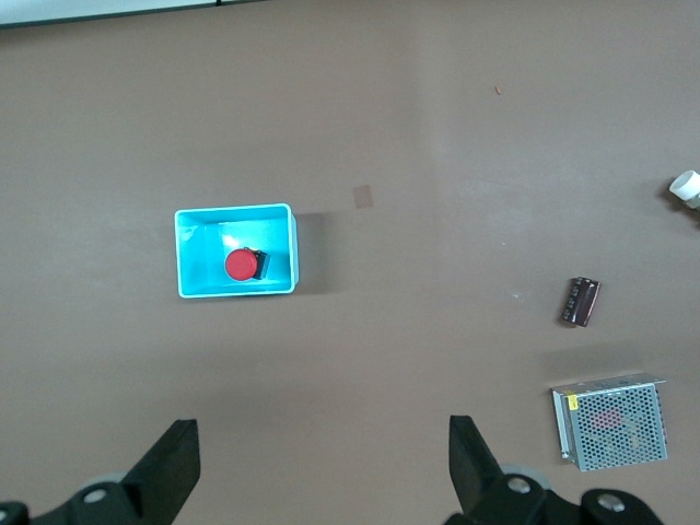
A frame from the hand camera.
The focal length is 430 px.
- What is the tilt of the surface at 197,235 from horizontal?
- about 83°
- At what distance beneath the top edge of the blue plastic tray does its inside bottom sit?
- about 7 cm
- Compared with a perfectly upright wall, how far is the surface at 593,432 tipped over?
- about 87°
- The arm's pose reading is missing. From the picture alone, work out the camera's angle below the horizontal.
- about 87°
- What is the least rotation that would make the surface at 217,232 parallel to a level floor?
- about 2°
